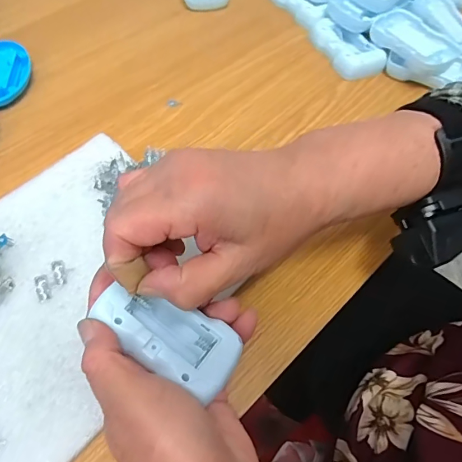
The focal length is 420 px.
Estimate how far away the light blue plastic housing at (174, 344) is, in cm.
24.1
